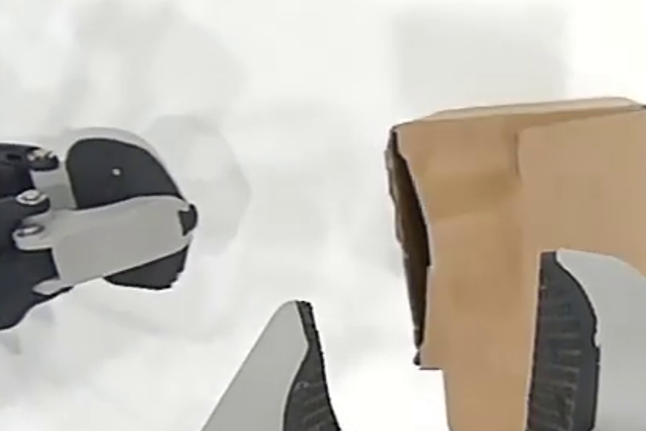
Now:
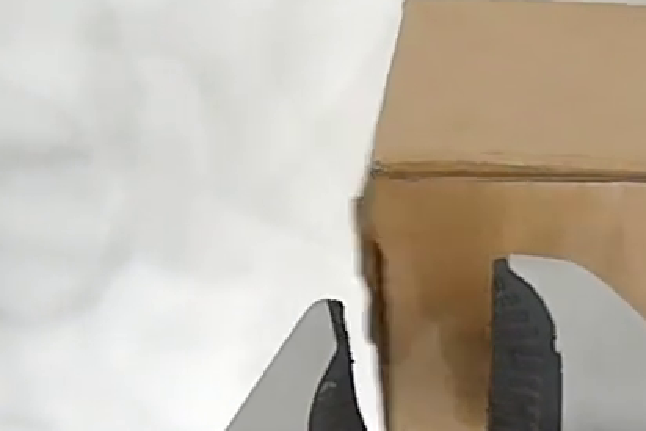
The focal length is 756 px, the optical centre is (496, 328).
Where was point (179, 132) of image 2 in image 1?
[375, 201]
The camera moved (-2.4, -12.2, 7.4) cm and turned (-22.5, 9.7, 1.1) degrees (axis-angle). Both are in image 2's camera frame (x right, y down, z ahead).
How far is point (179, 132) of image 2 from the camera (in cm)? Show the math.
Same point in image 1: (375, 201)
Lens distortion: small
Corrected for the turn = (375, 201) rotated by (22.5, -9.7, -1.1) degrees = (198, -157)
Disparity in y = -157 - 132 = -289 px
Pixels from centre = -157 - 328 = -485 px
Depth = (focal length · move down - pixels from centre · move ahead) / disparity = (756 · (-12.2) - (-485) · 7.4) / (-289) = (-9223.2 - (-3589)) / (-289) = -5634.2 / (-289) = 19.5 cm
